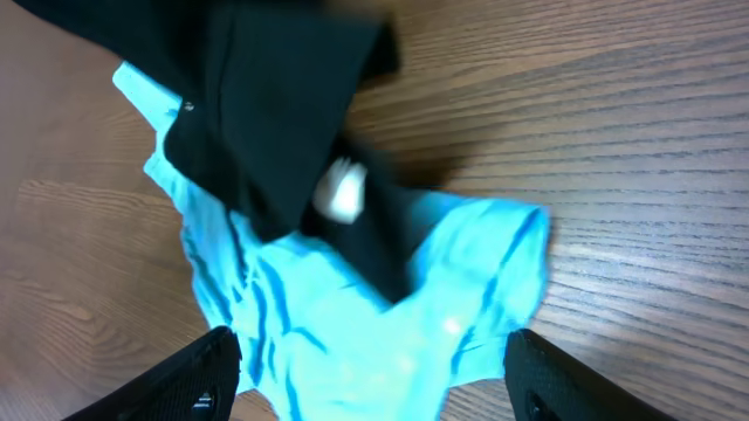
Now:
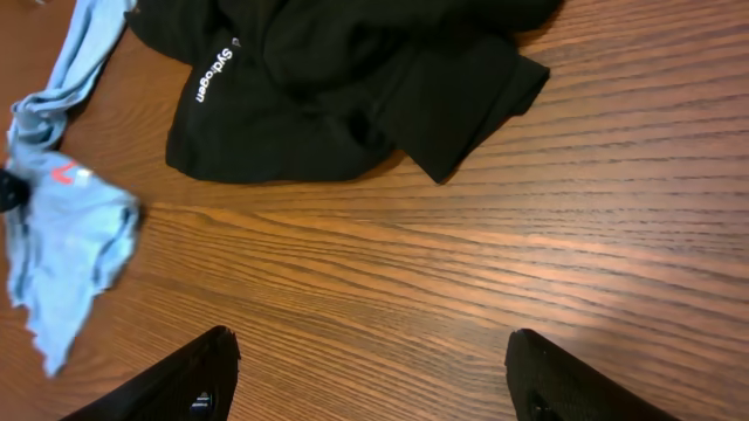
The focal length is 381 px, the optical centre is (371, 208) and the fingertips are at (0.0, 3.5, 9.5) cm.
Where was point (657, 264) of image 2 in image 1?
[711, 282]
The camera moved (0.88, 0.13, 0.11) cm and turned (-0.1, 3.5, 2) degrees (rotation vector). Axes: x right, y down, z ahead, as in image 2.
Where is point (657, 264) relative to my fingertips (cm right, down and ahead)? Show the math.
Same point in image 1: (711, 282)
Lens distortion: small
Without the rotation = (711, 282) rotated by (0.1, -3.5, -2) degrees = (673, 267)
Disparity in x = 673 - 657 = 16 px
Pixels from centre = 673 - 371 = 302 px
Depth = (focal length * move right - pixels from centre * move ahead) / disparity = (381 * 0.88 - 302 * 0.11) / 16 = (335.28 - 33.22) / 16 = 302.06 / 16 = 18.9 cm
Right of the camera ~ 14.4 cm
Down from the camera ~ 2.8 cm
Offset = (right, down, depth) - fingertips = (14.4, 2.8, 18.9) - (0.0, 3.5, 9.5) = (14.4, -0.7, 9.4) cm
Between the fingers? no
